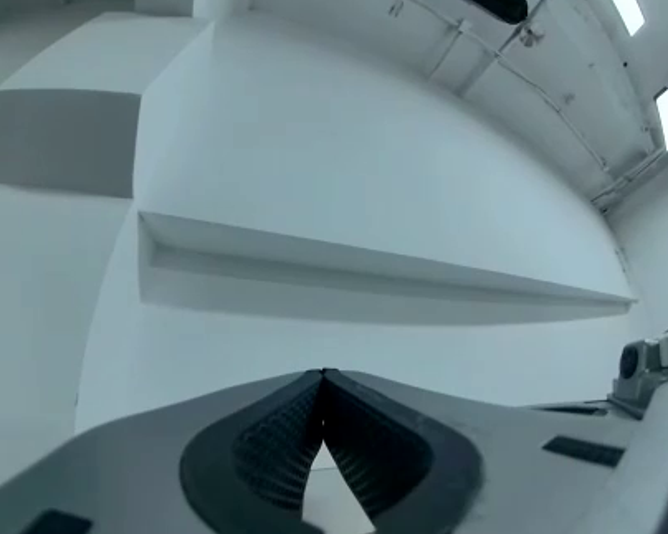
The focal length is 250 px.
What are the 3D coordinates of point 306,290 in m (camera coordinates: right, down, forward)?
(-0.072, 0.062, 0.658)

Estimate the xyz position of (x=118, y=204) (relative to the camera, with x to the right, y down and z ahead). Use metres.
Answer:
(-0.401, -0.114, 0.361)

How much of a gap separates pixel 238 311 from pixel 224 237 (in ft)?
0.59

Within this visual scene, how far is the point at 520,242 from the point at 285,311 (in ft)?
3.32

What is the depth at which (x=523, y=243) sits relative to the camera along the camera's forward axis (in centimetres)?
96.2

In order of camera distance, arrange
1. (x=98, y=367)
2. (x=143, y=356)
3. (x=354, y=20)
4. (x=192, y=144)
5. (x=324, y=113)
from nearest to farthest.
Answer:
(x=98, y=367) → (x=143, y=356) → (x=192, y=144) → (x=324, y=113) → (x=354, y=20)

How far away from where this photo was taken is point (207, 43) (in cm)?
53.4

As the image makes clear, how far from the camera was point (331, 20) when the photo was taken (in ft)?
3.72

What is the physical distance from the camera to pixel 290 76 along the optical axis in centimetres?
80.4

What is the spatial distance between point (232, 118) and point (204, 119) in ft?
0.26

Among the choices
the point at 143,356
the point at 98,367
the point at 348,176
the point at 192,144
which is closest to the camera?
the point at 98,367

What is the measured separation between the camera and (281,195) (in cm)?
55.0

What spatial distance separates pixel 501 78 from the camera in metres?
1.45

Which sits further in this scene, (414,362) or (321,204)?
(414,362)

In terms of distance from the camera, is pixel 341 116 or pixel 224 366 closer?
pixel 224 366

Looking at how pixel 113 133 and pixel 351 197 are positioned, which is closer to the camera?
pixel 113 133

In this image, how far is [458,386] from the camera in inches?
29.01

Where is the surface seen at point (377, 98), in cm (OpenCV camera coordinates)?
(20.9, -76.0, 98.8)

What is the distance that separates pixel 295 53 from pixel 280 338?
3.970 feet

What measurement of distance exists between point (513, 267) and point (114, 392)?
121.2 cm

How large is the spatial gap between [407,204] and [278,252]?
0.41m

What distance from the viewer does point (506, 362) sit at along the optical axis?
87.3 centimetres

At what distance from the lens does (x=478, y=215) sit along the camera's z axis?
878mm
